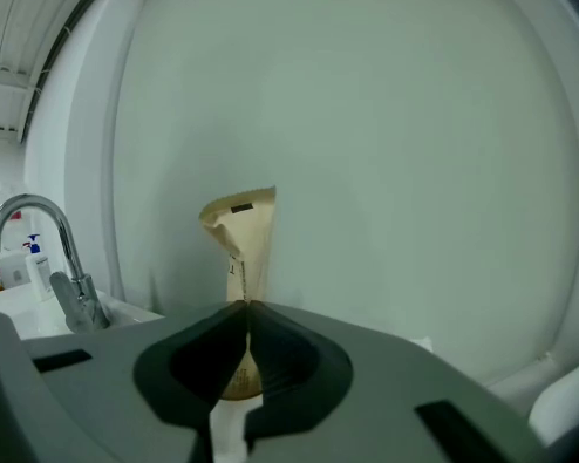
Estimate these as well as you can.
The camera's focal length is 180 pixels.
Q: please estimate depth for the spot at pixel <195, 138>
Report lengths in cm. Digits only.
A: 31.2
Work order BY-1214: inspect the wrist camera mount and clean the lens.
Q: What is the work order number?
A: BY-1214
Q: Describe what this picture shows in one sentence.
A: A dark two-fingered gripper holds a tan paper packet upright in front of a pale wall, with a curved tap and some bottles off to the left.
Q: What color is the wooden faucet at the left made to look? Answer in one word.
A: Metal, not wooden; silver.
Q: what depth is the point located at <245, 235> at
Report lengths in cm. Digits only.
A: 10.6
